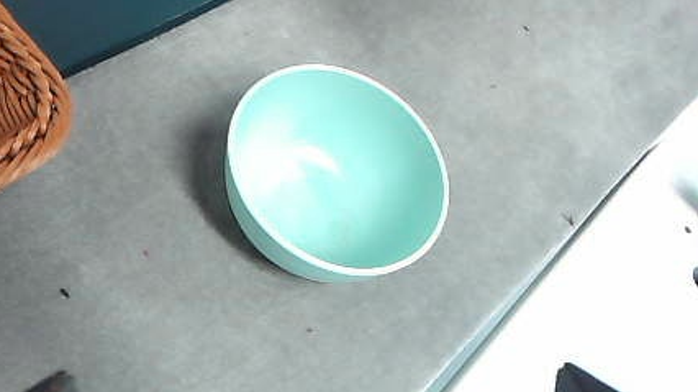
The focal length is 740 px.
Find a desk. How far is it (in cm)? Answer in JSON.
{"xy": [503, 30], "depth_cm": 55.4}
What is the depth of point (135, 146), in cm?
39.6
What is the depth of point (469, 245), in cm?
45.4
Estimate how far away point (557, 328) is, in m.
0.45
